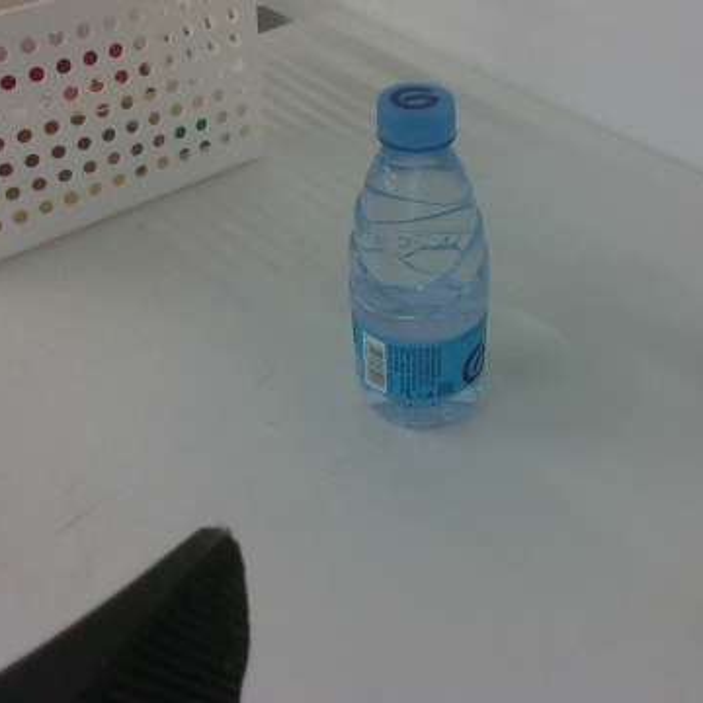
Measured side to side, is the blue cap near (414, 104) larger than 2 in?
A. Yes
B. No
B.
